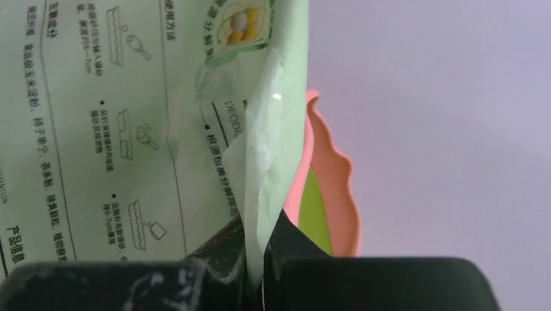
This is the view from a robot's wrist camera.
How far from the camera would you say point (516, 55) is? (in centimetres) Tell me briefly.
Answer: Looking through the camera, point (516, 55) is about 55.0 centimeters away.
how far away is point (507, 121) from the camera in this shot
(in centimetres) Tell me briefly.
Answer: Point (507, 121) appears at a camera distance of 57.9 centimeters.
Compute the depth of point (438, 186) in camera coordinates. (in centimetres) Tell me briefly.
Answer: Relative to the camera, point (438, 186) sits at a depth of 63.8 centimeters.
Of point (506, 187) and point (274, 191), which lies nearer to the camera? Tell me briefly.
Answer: Between point (506, 187) and point (274, 191), the one that comes first in depth is point (274, 191).
